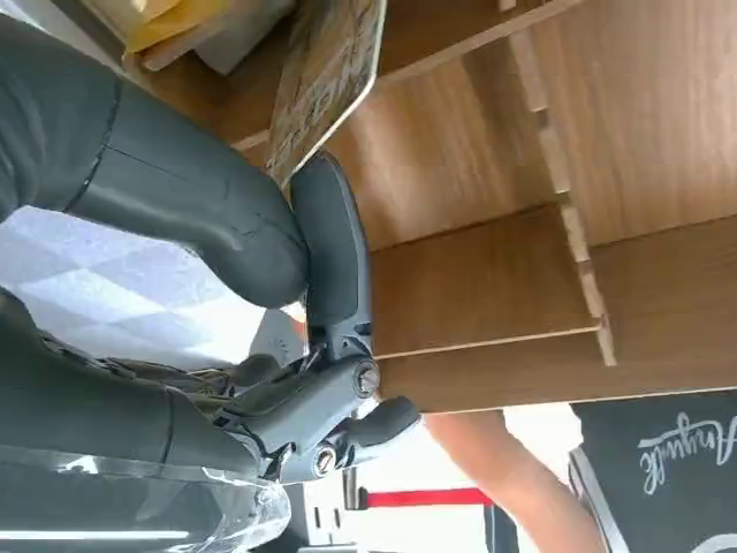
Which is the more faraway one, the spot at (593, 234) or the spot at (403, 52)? spot at (593, 234)
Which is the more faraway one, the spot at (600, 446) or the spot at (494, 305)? spot at (600, 446)
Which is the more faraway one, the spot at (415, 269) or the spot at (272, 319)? spot at (272, 319)
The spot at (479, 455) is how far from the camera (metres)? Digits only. 0.701
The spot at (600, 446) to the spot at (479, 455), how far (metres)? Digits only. 0.237
